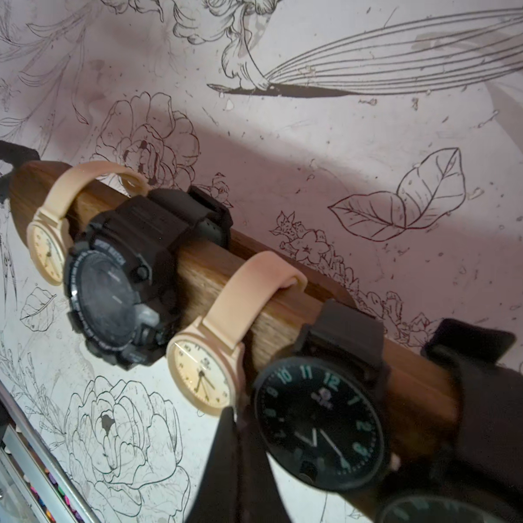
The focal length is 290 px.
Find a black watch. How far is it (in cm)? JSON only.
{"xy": [119, 271], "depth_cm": 10.0}
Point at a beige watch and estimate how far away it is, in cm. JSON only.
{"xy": [206, 347], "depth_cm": 9.5}
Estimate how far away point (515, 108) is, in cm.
13.8
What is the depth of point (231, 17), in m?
0.200
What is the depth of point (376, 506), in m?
0.082
